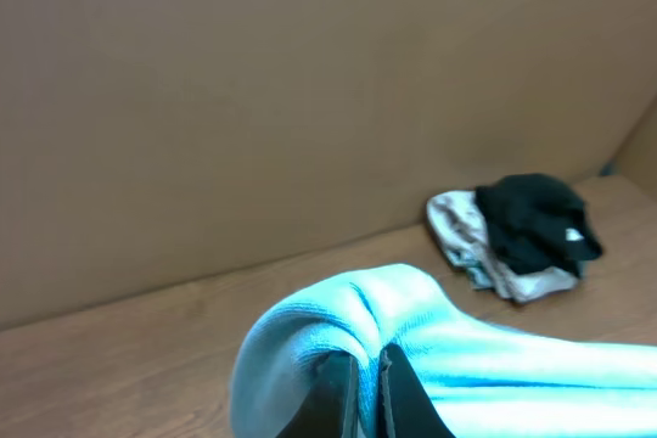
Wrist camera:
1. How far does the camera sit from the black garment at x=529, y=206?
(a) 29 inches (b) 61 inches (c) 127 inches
a
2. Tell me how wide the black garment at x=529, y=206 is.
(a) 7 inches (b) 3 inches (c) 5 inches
a
